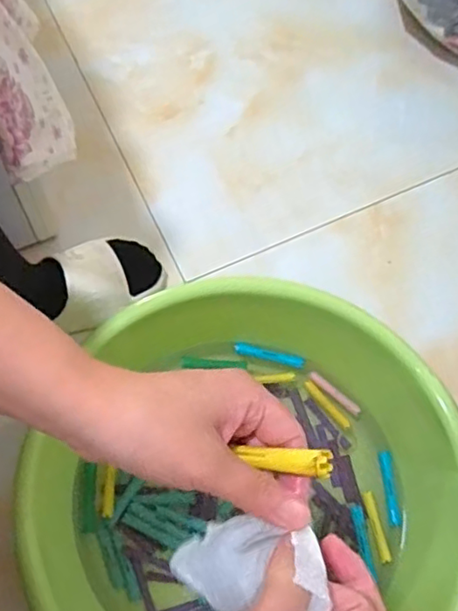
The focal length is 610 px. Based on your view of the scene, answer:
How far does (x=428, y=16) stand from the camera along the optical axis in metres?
0.946

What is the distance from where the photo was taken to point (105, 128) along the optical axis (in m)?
0.919

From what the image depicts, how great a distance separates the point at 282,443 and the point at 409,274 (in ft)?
2.008

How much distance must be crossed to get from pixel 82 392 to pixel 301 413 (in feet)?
1.733

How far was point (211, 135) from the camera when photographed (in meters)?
0.927

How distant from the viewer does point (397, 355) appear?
64.3cm

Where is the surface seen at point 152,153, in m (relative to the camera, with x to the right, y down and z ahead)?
(-0.115, -0.215, 0.908)

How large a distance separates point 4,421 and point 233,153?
0.498m

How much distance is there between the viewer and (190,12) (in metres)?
0.985

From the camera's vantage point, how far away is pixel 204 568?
32.7 centimetres

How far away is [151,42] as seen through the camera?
0.959 m

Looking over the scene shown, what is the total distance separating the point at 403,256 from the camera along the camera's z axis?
0.877 metres

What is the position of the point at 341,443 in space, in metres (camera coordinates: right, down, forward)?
(0.137, 0.176, 0.749)

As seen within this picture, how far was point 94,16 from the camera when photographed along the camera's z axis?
97.2 cm

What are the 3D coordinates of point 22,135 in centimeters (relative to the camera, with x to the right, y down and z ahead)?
(-17.9, -14.3, 52.9)
